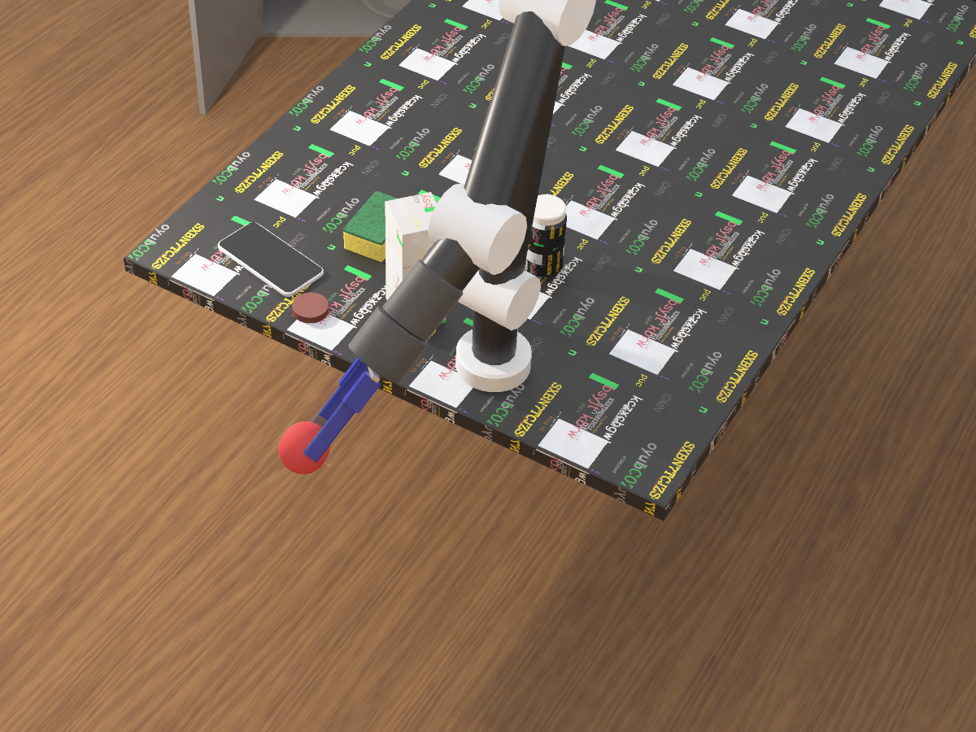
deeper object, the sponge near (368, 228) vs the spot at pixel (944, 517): the spot at pixel (944, 517)
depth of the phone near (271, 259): 2.63 metres
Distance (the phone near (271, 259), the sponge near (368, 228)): 0.15 metres
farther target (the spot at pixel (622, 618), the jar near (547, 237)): the spot at pixel (622, 618)
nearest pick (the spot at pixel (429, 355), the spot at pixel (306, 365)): the spot at pixel (429, 355)
